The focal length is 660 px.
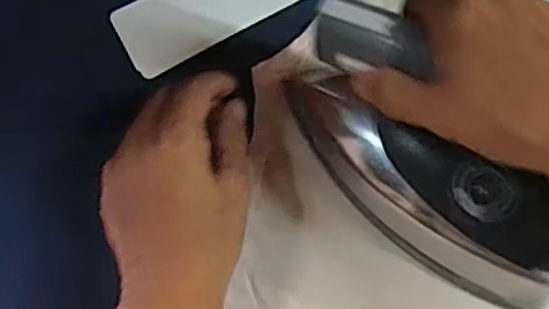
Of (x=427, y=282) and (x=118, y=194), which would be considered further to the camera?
(x=427, y=282)

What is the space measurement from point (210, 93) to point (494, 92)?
0.153 meters

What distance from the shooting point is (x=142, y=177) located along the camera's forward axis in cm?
32.5

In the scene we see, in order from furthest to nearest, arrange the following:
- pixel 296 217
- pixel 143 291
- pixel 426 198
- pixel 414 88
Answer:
1. pixel 296 217
2. pixel 426 198
3. pixel 143 291
4. pixel 414 88

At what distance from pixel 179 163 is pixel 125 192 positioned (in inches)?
1.47

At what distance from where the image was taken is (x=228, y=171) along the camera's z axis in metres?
0.335

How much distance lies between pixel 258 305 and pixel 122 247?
87mm

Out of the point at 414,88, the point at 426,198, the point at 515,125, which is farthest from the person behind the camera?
the point at 426,198

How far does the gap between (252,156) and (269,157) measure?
0.010 m

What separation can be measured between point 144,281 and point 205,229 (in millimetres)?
39

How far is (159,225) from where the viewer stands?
1.038 feet

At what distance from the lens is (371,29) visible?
0.964 ft

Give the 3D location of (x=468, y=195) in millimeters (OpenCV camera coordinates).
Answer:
(96, 20, 328)

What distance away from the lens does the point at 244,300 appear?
375 mm

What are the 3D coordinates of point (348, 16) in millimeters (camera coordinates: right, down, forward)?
(33, -63, 299)

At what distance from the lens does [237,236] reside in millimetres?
325

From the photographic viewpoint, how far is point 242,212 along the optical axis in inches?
12.97

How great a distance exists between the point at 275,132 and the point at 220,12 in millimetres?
86

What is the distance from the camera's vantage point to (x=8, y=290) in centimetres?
39.5

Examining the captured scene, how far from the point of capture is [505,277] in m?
0.356

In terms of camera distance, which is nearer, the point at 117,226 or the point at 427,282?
the point at 117,226

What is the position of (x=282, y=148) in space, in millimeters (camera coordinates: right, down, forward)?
(5, -3, 402)

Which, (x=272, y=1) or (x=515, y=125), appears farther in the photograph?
(x=272, y=1)
